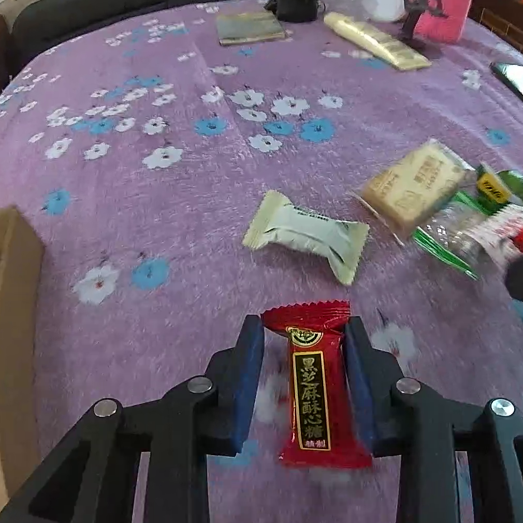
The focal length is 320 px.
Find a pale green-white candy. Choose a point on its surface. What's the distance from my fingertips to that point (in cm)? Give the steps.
Where the fingertips would meet: pixel (300, 323), depth ≈ 13.1 cm
Pale green-white candy: pixel (309, 234), depth ≈ 14.2 cm
Ahead = object depth − fingertip depth = 14.2 − 13.1 = 1.1 cm
Right of the fingertips ≈ 0.4 cm
Down from the fingertips ≈ -3.7 cm
Straight-line distance = √(ahead² + right² + down²) = √(1.1² + 0.4² + (-3.7)²) = 3.9 cm
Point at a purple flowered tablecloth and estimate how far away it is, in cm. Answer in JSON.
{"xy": [182, 175], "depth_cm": 18.4}
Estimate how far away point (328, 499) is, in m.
0.09
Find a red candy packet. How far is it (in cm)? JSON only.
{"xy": [314, 382], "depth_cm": 10.2}
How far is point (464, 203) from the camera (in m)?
0.16
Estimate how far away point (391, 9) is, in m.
0.35
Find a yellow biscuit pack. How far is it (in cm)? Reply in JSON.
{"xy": [418, 190], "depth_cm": 17.3}
